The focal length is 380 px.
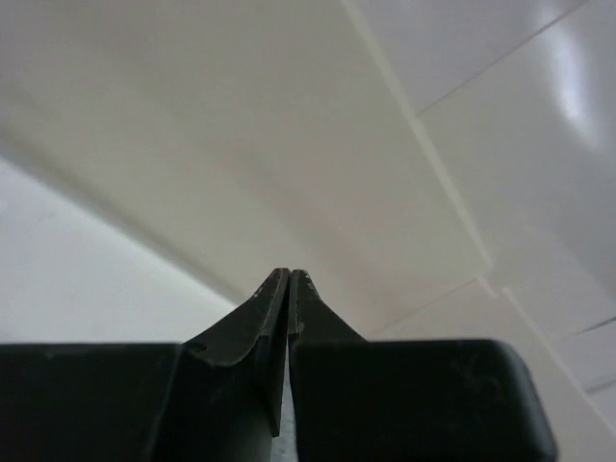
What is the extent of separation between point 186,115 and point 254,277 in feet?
1.329

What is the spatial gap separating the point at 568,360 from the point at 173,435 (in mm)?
1349

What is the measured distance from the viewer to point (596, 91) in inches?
26.27

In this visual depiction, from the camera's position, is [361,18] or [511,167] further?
[511,167]

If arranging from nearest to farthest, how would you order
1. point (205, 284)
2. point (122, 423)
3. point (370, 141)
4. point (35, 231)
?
point (122, 423) < point (35, 231) < point (370, 141) < point (205, 284)

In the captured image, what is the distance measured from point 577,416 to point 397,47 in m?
1.126

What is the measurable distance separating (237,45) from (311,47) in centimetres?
10.8

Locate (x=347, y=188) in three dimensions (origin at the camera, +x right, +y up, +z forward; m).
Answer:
(0.092, 0.094, 0.732)

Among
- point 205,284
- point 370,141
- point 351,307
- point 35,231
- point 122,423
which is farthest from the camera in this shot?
point 351,307

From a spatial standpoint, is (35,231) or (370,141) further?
(370,141)

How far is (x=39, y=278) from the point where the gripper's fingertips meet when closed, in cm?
49.2

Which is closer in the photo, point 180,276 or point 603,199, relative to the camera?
point 180,276

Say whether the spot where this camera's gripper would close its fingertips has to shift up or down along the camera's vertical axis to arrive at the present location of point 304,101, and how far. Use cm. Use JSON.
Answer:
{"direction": "up", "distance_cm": 23.4}

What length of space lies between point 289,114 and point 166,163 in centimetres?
22.8

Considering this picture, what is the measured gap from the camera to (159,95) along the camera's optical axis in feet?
1.864

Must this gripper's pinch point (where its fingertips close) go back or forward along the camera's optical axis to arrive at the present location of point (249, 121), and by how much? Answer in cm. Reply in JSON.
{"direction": "forward", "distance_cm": 46.6}

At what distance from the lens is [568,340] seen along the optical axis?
104.6 centimetres

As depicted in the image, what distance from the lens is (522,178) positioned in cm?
77.4

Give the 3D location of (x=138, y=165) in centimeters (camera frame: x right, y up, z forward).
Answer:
(-27.9, 12.2, 64.0)

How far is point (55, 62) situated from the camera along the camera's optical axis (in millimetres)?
519

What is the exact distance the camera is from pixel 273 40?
1.763ft

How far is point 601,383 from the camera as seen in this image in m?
1.105

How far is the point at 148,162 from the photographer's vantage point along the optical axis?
0.639 meters

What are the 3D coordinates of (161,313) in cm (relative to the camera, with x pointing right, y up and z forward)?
(-24.4, -13.4, 65.3)

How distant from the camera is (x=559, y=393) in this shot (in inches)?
40.42

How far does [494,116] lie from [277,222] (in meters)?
0.450

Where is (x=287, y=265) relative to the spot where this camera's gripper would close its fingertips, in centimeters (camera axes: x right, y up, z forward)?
(-2.6, -4.9, 70.7)
